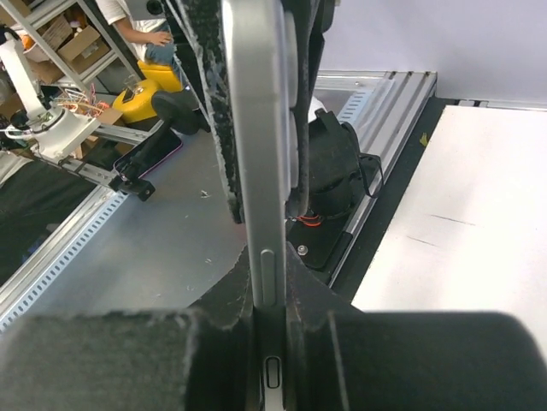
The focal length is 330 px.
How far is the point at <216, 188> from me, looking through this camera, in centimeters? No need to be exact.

59 centimeters from the camera.

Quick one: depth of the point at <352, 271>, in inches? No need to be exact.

Around 16 inches.

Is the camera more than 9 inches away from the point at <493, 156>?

Yes.

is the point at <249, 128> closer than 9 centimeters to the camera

Yes.

